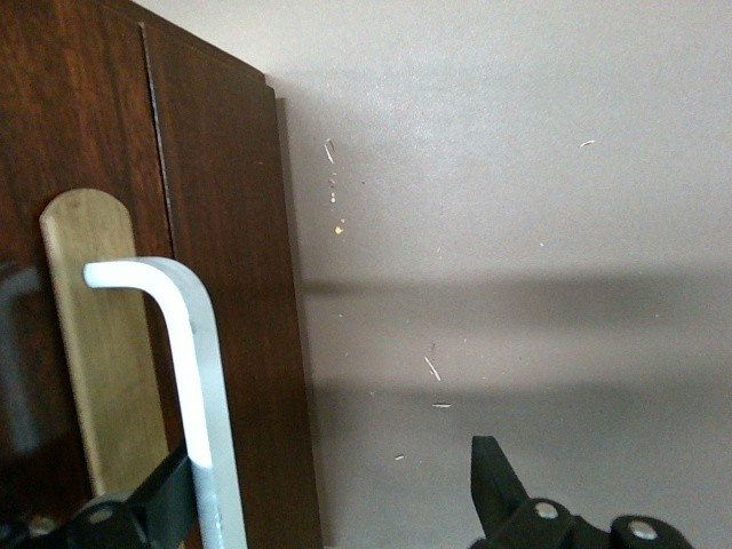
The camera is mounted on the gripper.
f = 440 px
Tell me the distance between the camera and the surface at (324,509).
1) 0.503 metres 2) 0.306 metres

2) 0.306 metres

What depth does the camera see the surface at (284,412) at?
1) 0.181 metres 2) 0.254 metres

2) 0.254 metres

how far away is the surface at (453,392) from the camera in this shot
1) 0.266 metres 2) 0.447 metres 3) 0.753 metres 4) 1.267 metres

1) 0.266 metres

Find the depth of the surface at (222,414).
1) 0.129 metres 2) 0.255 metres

1) 0.129 metres

